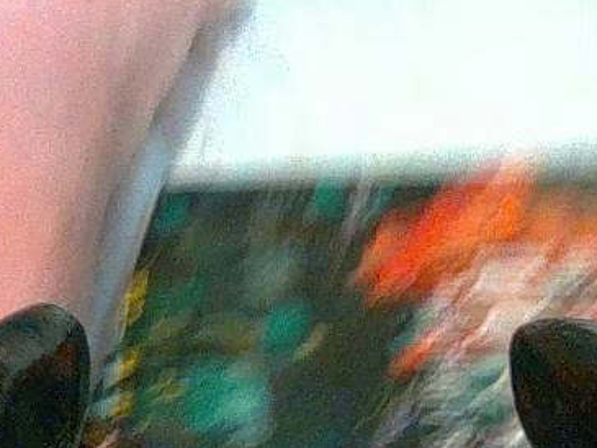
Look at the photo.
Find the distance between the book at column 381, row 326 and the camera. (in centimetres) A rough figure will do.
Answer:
The depth is 22 centimetres.
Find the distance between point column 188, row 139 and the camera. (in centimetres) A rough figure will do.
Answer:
The depth is 33 centimetres.
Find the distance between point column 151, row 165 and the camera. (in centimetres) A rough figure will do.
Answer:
The depth is 29 centimetres.
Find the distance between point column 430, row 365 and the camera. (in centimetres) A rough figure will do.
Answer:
The depth is 21 centimetres.
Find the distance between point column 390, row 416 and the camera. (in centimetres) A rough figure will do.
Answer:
The depth is 20 centimetres.
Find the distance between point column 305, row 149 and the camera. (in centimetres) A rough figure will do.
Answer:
The depth is 31 centimetres.
